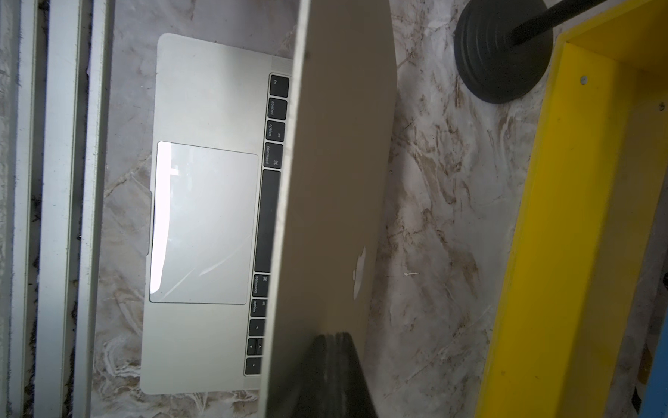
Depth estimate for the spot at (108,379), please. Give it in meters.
That's 0.24 m.
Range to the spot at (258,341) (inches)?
10 in or so.
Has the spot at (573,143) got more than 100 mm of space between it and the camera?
Yes
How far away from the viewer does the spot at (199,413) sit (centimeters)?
That's 26 cm.
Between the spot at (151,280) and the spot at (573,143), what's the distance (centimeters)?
Somewhere around 48 cm.
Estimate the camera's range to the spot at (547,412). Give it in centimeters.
Depth: 34 cm.
